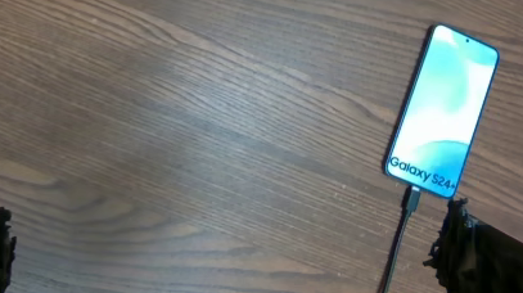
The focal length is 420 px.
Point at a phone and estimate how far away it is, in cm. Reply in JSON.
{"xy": [445, 106], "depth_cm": 39.9}
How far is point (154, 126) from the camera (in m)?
0.368
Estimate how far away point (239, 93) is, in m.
0.381
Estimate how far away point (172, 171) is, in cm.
36.8
